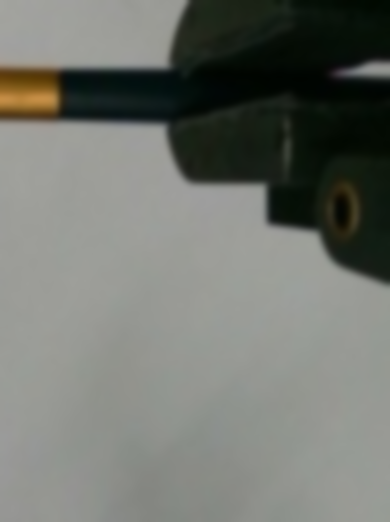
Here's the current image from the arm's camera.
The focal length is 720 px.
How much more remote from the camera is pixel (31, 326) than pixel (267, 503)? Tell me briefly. Looks like 8.9 centimeters.
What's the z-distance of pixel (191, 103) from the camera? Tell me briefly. 9.3 centimeters.
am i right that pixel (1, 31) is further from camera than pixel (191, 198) yes
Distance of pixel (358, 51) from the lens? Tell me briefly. Around 8.3 centimeters.
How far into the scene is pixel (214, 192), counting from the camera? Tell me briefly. I'd estimate 32.1 centimeters.
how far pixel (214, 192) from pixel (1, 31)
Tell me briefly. It comes to 17.2 centimeters.
